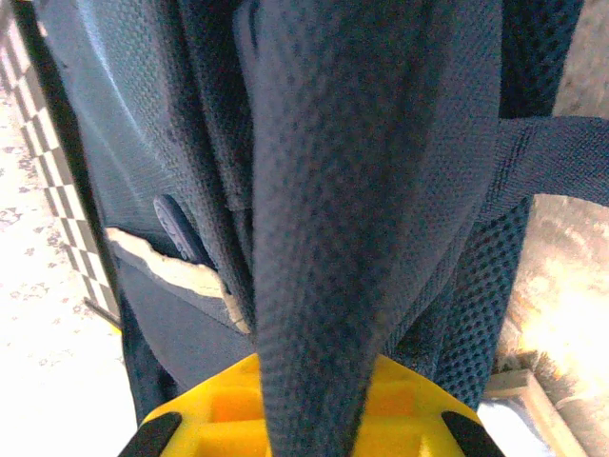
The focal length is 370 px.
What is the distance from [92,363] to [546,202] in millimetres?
699

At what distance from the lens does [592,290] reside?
122mm

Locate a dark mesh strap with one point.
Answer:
(370, 189)

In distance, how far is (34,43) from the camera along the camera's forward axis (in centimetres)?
35.2

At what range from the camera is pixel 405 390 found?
0.229 ft

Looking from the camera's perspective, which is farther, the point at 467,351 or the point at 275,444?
the point at 467,351

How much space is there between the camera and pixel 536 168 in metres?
0.099

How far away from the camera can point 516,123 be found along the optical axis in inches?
3.59

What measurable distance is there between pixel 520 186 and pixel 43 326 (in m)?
0.667

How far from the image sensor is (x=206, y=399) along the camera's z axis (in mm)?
68

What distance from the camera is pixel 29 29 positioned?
34.9 cm

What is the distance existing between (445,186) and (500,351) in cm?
10.9

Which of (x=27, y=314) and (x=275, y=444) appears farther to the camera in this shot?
(x=27, y=314)

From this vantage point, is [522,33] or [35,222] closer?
[522,33]

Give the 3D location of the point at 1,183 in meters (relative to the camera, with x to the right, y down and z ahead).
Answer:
(-0.418, -0.062, 0.504)

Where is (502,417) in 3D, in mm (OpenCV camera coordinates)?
(81, 78, 153)

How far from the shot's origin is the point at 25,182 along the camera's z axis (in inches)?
20.57

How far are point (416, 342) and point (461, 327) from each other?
18 mm
